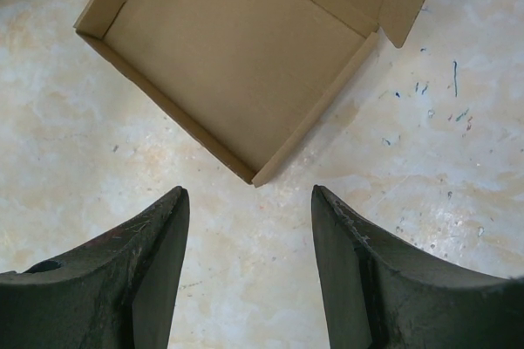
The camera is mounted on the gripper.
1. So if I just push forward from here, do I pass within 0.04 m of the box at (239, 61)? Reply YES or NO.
NO
